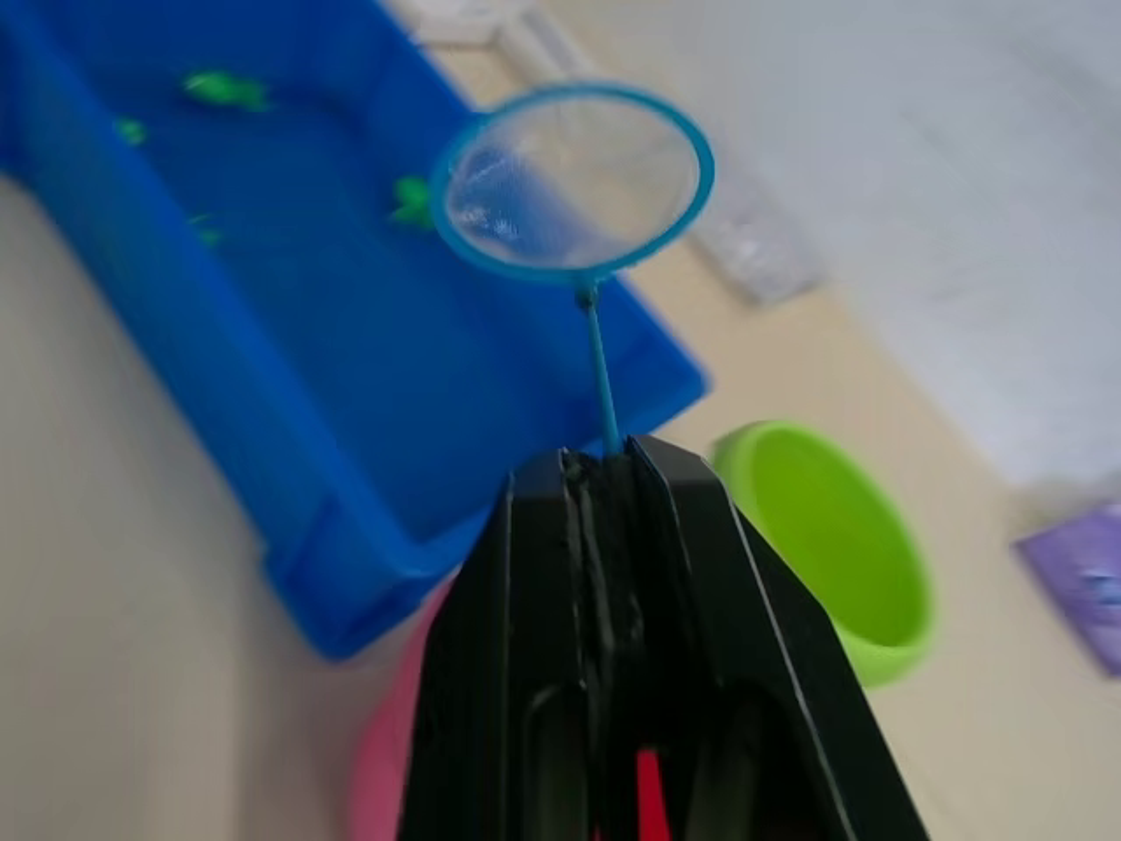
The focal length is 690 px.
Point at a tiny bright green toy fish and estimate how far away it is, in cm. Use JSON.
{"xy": [219, 88], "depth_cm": 32.3}
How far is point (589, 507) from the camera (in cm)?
7.3
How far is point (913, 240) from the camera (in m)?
0.690
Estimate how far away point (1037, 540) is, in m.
0.571
